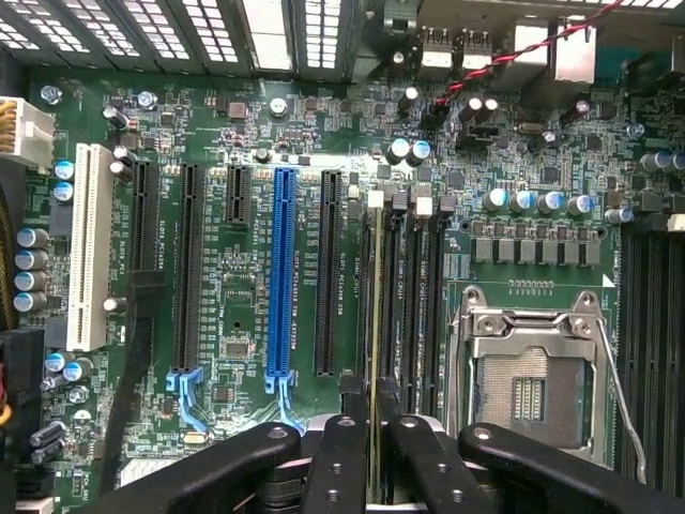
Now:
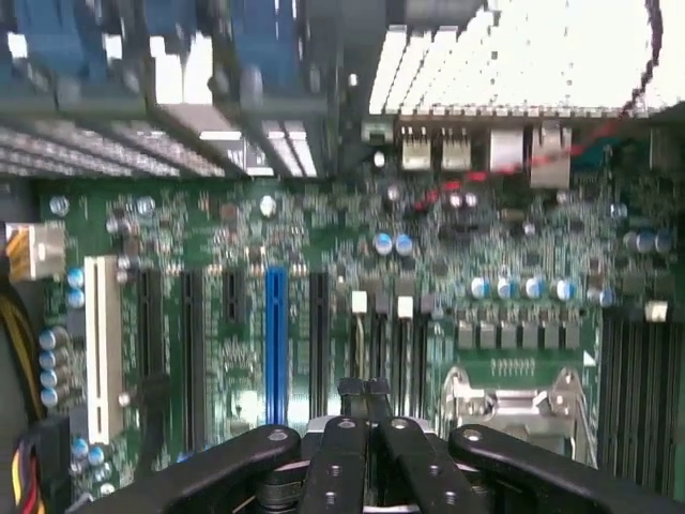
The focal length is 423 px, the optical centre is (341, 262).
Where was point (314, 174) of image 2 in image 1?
[332, 67]
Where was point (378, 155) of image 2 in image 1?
[396, 55]
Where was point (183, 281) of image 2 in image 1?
[185, 174]
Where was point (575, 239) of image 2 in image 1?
[592, 157]
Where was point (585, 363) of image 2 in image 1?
[605, 286]
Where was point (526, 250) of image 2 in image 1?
[543, 165]
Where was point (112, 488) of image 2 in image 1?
[88, 414]
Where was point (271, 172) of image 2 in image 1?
[287, 65]
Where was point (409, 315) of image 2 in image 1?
[428, 213]
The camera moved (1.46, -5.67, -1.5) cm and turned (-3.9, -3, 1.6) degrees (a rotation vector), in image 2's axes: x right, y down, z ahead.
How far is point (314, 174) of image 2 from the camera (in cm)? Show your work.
Match in image 1: (332, 67)
Lens distortion: small
Without the rotation = (332, 67) rotated by (3.9, 3, -1.6) degrees = (348, 31)
Disparity in y = 31 − 174 = -143 px
Pixels from centre = 31 − 262 = -231 px
Depth = (focal length × move down − pixels from centre × move ahead) ÷ disparity = (423 × (-5.67) − (-231) × (-1.5)) ÷ (-143) = (-2398.41 − 346.5) ÷ (-143) = -2744.91 ÷ (-143) = 19.2 cm
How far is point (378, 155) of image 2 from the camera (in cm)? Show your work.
Match in image 1: (396, 55)
Lens distortion: small
Without the rotation = (396, 55) rotated by (3.9, 3, -1.6) degrees = (415, 14)
Disparity in y = 14 − 155 = -141 px
Pixels from centre = 14 − 262 = -248 px
Depth = (focal length × move down − pixels from centre × move ahead) ÷ disparity = (423 × (-5.67) − (-248) × (-1.5)) ÷ (-141) = (-2398.41 − 372) ÷ (-141) = -2770.41 ÷ (-141) = 19.6 cm
